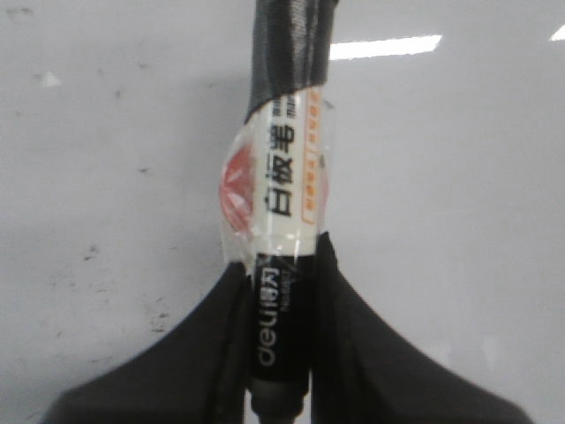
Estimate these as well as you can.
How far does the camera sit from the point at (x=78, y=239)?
Approximately 18.5 cm.
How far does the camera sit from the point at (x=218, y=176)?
Approximately 18.2 cm.
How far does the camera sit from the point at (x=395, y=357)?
Approximately 7.4 cm.
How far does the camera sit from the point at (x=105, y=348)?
Approximately 20.0 cm.
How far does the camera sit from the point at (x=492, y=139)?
Approximately 18.4 cm.
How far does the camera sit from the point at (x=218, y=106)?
Approximately 17.4 cm.
